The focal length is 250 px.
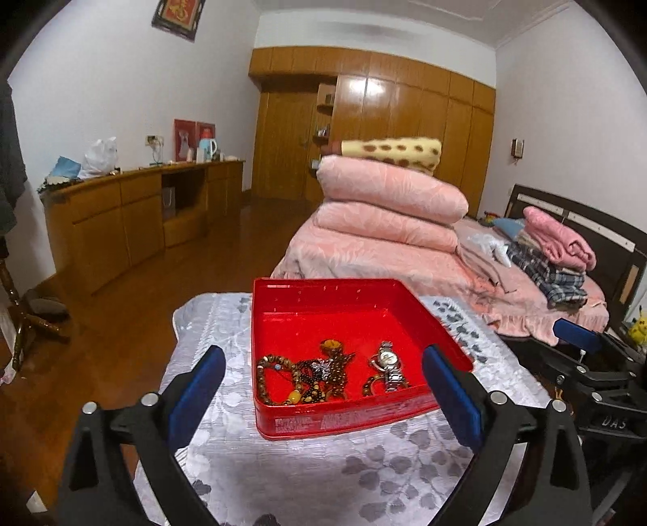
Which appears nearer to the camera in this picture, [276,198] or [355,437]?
[355,437]

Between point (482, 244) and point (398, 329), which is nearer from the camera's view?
point (398, 329)

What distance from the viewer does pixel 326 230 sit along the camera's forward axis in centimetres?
100.6

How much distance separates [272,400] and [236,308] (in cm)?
19.1

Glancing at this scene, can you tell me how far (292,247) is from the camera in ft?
2.855

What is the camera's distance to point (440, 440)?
21.6 centimetres

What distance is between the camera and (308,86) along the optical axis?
2.976 m

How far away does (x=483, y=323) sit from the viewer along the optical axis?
443mm

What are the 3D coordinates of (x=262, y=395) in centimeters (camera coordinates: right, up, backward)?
(-6.8, -13.4, -24.9)

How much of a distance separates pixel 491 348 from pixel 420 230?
0.677m

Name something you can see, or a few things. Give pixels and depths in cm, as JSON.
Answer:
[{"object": "silver wristwatch", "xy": [388, 364], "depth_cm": 30.6}, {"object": "shallow red tin box", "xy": [336, 421], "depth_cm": 20.7}]

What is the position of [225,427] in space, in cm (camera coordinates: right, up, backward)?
(-10.2, -15.7, -20.9)

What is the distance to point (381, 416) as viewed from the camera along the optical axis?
222 millimetres

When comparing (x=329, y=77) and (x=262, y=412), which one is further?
(x=329, y=77)

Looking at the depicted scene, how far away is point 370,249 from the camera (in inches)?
36.01

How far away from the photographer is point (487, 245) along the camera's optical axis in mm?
1021

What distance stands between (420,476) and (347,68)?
3746 millimetres

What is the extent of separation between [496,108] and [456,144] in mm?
993
